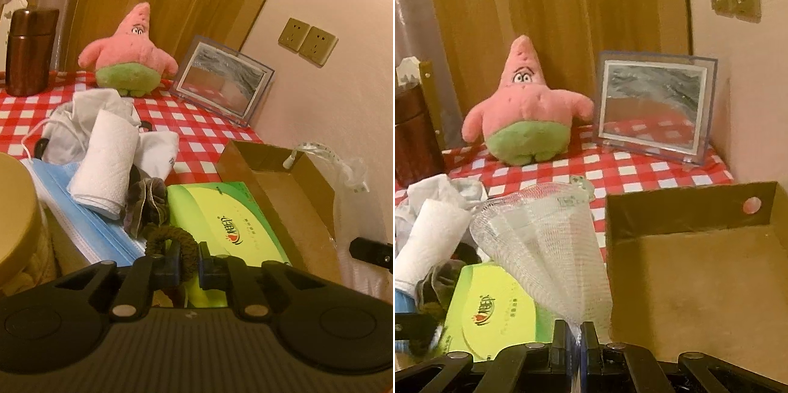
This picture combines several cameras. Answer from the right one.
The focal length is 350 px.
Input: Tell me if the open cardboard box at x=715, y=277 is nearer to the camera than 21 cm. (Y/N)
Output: N.
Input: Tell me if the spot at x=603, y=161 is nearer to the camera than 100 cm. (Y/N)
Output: Y.
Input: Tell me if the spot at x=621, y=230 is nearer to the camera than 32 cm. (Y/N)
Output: N.
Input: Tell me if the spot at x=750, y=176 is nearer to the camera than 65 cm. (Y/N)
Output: Y.
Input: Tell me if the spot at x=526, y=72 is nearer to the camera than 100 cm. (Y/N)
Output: Y.
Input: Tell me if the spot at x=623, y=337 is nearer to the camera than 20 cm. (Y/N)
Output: N.
